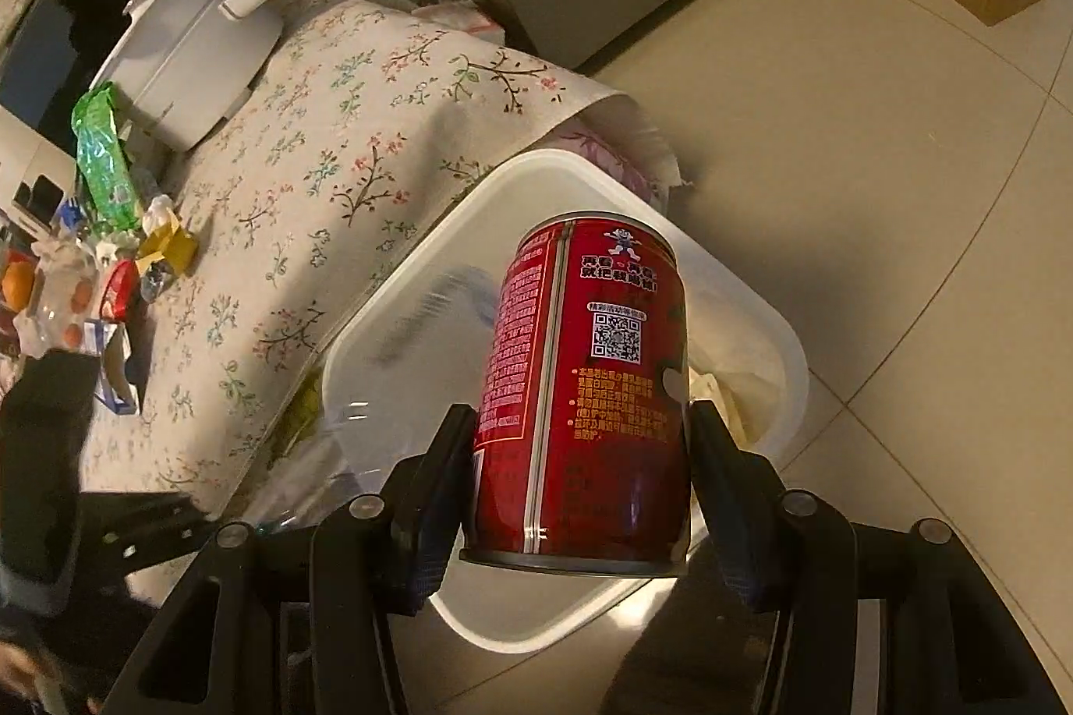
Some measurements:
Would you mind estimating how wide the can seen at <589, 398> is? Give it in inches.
About 2 in.
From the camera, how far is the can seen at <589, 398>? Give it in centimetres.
9 cm.
